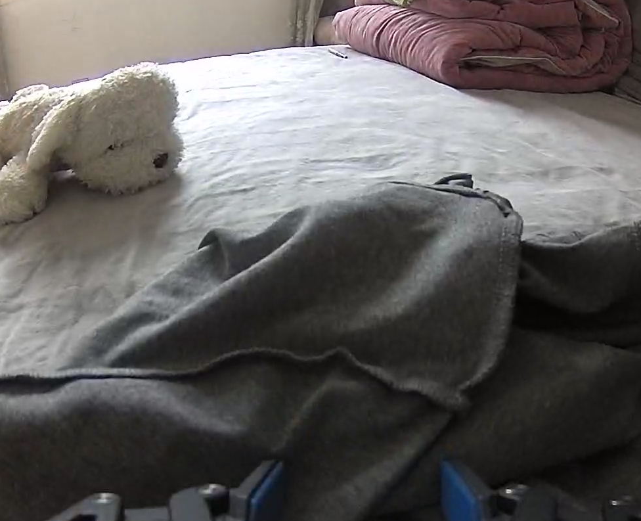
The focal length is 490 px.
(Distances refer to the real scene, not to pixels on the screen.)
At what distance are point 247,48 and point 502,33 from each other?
5.474 ft

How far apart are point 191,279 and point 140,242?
0.17 metres

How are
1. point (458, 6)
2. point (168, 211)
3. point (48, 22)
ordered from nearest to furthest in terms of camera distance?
point (168, 211) → point (458, 6) → point (48, 22)

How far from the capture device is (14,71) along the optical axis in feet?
6.40

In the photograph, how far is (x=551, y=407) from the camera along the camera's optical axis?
153 mm

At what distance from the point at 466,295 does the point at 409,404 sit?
0.05 metres

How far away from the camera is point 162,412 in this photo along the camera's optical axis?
0.477ft

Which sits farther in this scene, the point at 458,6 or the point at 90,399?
the point at 458,6

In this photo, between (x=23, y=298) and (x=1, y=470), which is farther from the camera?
(x=23, y=298)

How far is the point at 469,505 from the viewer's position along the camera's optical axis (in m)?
0.10

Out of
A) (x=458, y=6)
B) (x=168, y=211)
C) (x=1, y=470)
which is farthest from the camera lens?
(x=458, y=6)

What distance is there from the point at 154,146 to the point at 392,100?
40.8 cm

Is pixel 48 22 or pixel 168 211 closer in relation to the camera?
pixel 168 211

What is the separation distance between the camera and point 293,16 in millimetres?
2104

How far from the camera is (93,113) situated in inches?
15.69

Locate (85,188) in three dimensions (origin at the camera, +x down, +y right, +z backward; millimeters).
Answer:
(-82, -239, -460)

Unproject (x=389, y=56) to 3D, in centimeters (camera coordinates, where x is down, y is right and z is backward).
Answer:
(-47.4, 14.6, -105.7)

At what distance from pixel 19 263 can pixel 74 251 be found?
50 mm

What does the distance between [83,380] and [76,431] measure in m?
0.02

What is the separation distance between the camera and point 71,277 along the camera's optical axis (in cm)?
31.4

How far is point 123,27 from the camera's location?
204.2 centimetres

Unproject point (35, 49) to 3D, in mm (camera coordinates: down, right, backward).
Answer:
(-1086, -1379, -1942)

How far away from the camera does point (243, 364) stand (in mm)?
167
